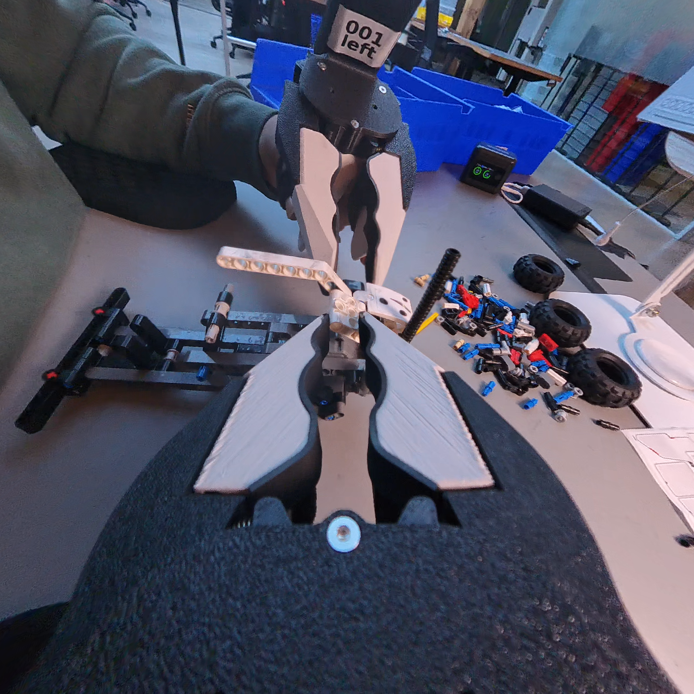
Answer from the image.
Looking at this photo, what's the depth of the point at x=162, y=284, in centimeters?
23.6 cm
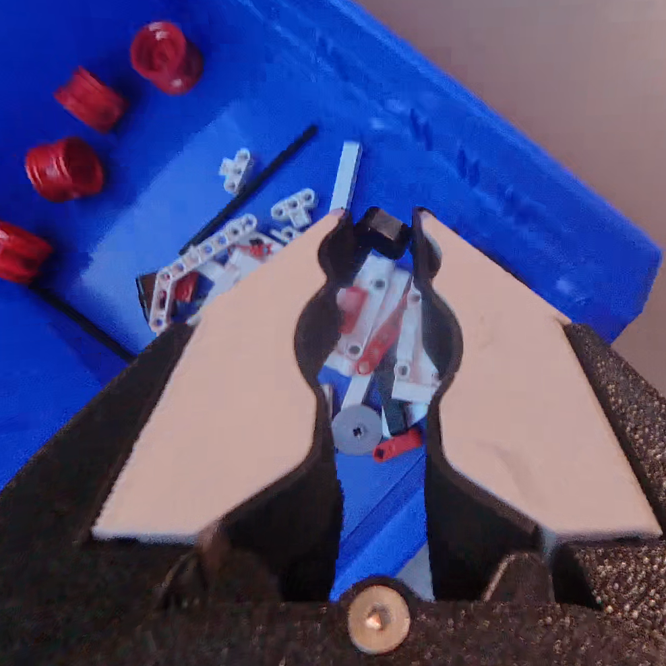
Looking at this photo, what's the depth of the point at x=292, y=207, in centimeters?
26.9 cm
